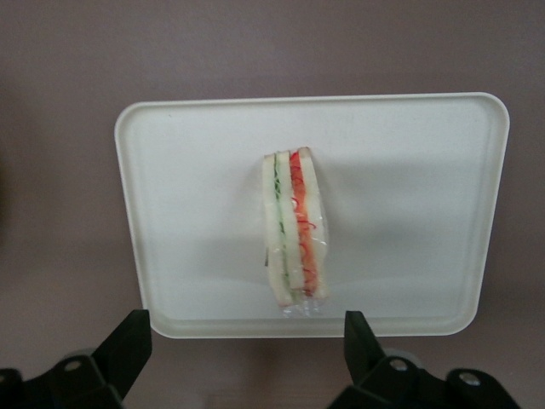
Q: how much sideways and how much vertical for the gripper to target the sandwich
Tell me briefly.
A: About 2.9 cm to the right and 1.6 cm up.
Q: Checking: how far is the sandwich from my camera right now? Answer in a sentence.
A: The camera is 28.7 cm from the sandwich.
